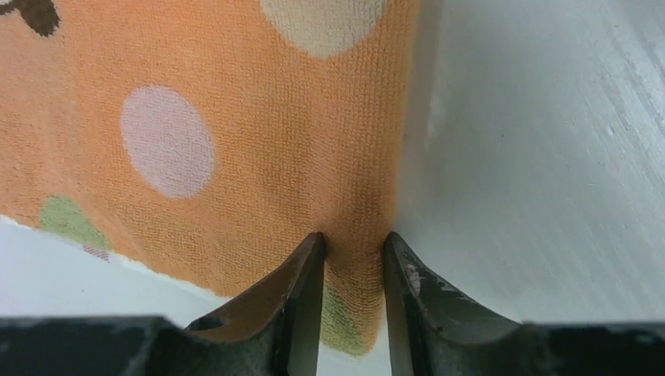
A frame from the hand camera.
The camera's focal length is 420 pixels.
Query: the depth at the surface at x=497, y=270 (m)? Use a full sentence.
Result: The surface at x=497, y=270 lies at roughly 0.136 m from the camera.
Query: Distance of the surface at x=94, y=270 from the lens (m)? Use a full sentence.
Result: The distance from the camera to the surface at x=94, y=270 is 0.236 m.
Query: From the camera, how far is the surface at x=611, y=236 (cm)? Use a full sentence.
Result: In this image, the depth of the surface at x=611, y=236 is roughly 11.7 cm.
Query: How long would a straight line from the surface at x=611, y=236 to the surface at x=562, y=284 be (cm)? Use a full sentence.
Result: The distance from the surface at x=611, y=236 to the surface at x=562, y=284 is 2.1 cm.
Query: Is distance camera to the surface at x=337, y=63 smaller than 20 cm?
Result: yes
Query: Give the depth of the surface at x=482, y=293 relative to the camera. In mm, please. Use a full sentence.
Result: The surface at x=482, y=293 has a depth from the camera of 140 mm.
